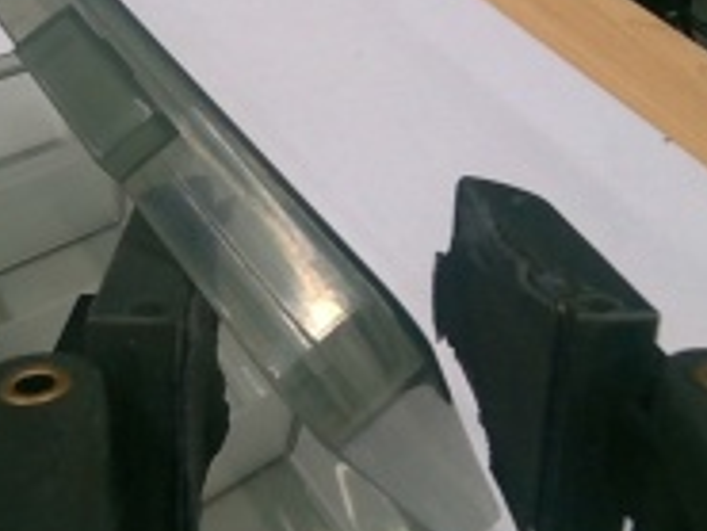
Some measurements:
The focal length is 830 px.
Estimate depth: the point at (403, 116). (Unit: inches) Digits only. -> 12.8
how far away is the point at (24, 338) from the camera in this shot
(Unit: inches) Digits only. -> 7.8
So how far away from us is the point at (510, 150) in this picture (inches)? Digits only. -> 12.7
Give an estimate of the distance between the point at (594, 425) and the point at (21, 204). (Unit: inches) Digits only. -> 7.8
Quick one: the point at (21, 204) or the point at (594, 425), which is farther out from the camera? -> point at (21, 204)
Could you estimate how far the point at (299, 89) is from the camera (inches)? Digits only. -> 12.9
